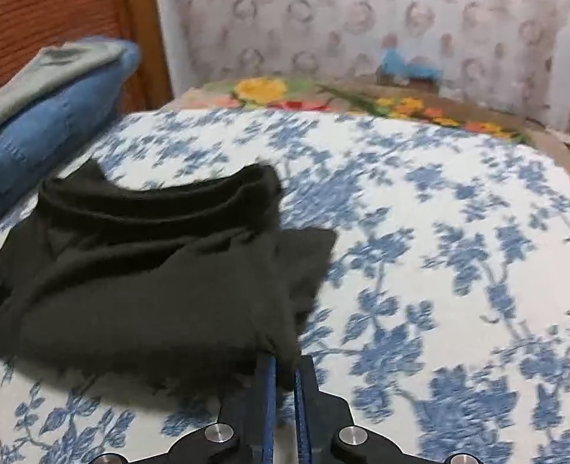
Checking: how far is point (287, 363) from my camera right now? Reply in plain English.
I'd say 12.4 cm.
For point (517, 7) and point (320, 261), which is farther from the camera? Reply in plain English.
My answer is point (517, 7).
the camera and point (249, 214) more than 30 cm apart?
no
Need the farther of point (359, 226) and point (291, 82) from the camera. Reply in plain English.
Point (291, 82) is further.
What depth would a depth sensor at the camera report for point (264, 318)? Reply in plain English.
I'd estimate 13.8 cm.
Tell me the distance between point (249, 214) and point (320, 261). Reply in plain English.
Roughly 4.6 cm in a straight line.
